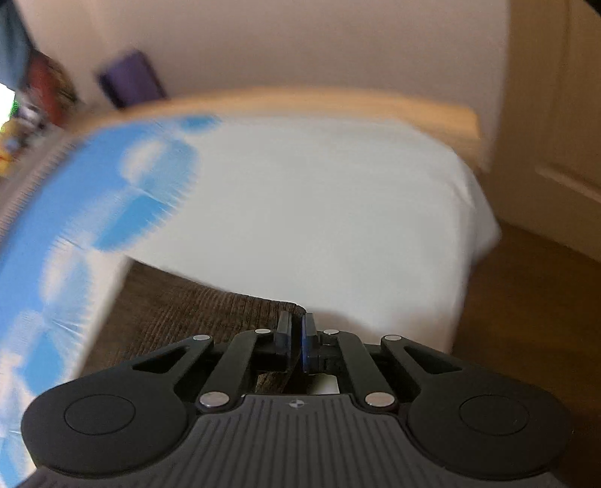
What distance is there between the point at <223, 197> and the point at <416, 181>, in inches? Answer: Around 9.7 in.
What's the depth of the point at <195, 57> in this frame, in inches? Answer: Approximately 31.8 in.
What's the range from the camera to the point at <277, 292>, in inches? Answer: That's 10.3 in.
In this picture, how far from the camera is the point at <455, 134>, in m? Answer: I'd estimate 0.317 m.
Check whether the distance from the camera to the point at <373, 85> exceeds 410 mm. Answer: yes
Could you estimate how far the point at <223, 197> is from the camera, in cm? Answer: The point at <223, 197> sits about 36.3 cm away.
